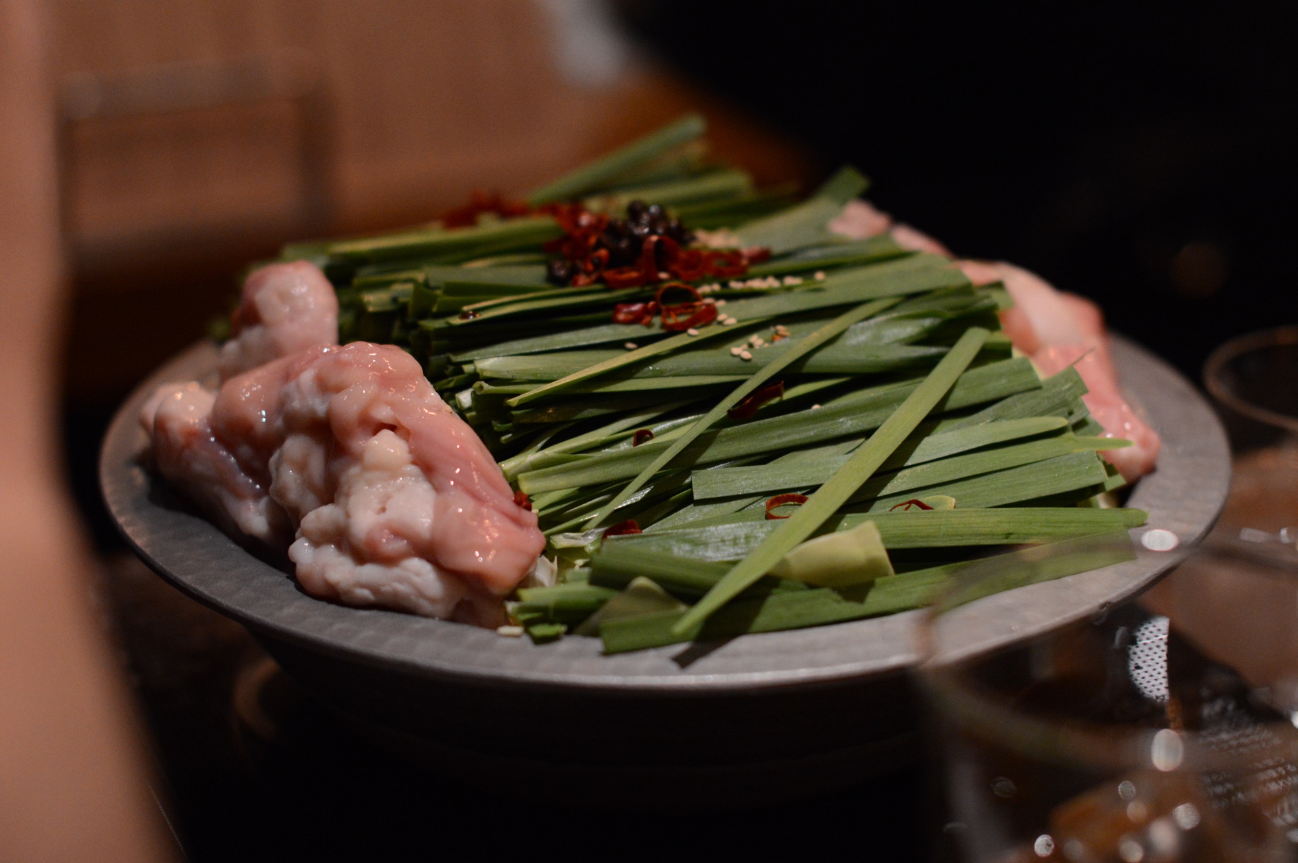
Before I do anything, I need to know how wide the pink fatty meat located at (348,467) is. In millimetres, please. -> around 52 millimetres
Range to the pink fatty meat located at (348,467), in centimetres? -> around 29.3 centimetres
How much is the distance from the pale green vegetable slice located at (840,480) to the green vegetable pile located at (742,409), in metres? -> around 0.036 metres
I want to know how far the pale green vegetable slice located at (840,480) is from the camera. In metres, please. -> around 0.300 metres
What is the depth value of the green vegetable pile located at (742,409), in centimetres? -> around 32.4 centimetres
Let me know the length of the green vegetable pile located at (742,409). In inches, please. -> around 8.7 inches
